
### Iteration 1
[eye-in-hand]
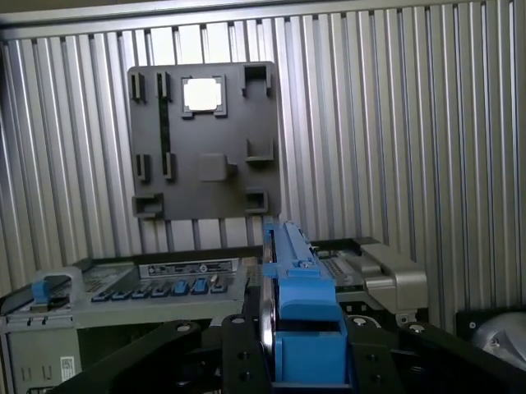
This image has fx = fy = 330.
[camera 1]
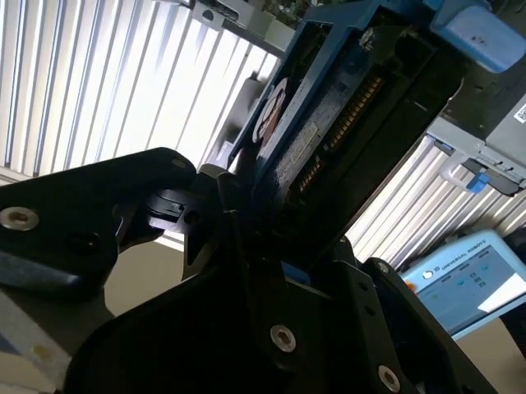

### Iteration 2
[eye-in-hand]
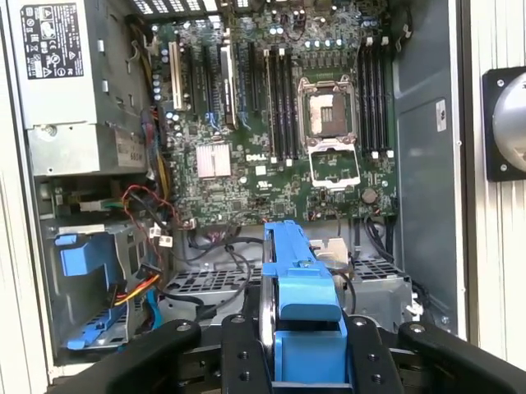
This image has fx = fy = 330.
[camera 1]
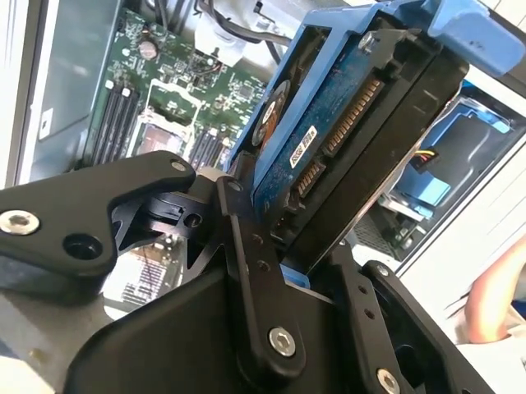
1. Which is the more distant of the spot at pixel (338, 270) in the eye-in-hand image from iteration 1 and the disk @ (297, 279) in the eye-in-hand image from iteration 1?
the spot at pixel (338, 270) in the eye-in-hand image from iteration 1
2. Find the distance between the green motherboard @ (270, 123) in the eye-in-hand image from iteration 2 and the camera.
approximately 438 millimeters
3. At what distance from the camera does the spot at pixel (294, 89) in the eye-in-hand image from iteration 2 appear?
approximately 437 millimeters
